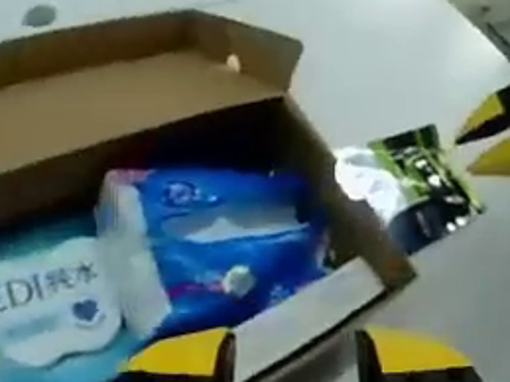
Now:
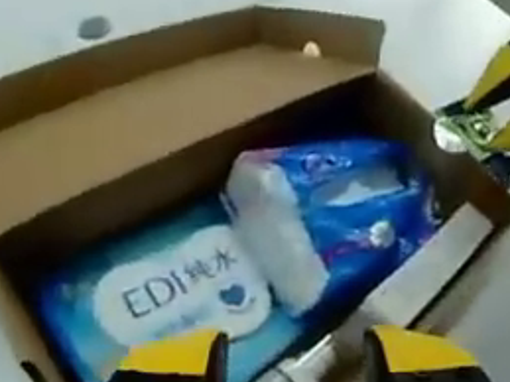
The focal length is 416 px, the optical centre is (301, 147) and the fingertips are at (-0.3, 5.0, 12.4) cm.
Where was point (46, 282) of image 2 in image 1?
out of view
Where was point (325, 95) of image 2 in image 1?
[226, 115]
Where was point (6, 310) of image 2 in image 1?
out of view
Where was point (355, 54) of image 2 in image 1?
[268, 74]
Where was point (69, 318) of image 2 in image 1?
out of view
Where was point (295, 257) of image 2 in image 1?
[141, 286]
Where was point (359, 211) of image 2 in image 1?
[217, 251]
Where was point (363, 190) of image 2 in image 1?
[231, 227]
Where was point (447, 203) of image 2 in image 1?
[342, 253]
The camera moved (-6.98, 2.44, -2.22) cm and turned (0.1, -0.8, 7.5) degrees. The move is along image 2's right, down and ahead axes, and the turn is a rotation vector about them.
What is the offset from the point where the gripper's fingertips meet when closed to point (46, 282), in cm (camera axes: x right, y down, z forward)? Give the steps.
In image 1: out of view, so can't triangulate
Depth by eye ≈ 19.4 cm
Right of the camera ≈ -14.4 cm
Down from the camera ≈ 7.6 cm
From the fingertips = (right, down, depth) − fingertips = (-14.4, 7.6, 19.4) − (-0.3, 5.0, 12.4) = (-14.1, 2.6, 7.0) cm
Is that point where the fingertips would close? no
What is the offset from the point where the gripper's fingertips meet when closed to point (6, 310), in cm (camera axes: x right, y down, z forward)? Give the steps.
In image 1: out of view, so can't triangulate
Depth by eye ≈ 13.6 cm
Right of the camera ≈ -12.7 cm
Down from the camera ≈ 7.0 cm
From the fingertips = (right, down, depth) − fingertips = (-12.7, 7.0, 13.6) − (-0.3, 5.0, 12.4) = (-12.4, 2.0, 1.2) cm
Is that point where the fingertips would close? no
